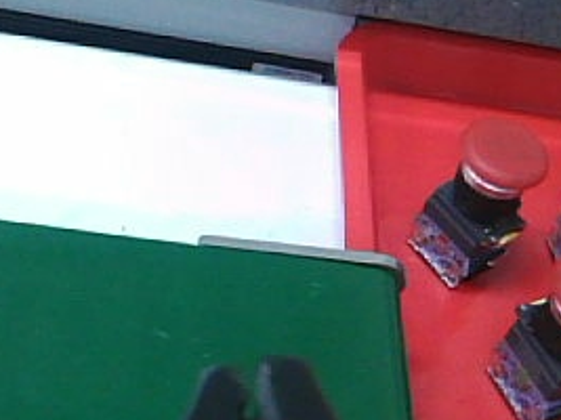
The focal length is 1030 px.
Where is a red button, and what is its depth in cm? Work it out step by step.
Position in the image: (503, 154)
Edge pixels: (463, 157), (547, 157)
Span in pixels = 547 - 463 = 84 px
Physical span ~ 3.6 cm
Depth = focal length * physical span / span in pixels = 1030 * 3.6 / 84 = 44.1 cm
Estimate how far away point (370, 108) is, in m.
0.546
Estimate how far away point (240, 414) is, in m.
0.099
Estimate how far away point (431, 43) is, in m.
0.528
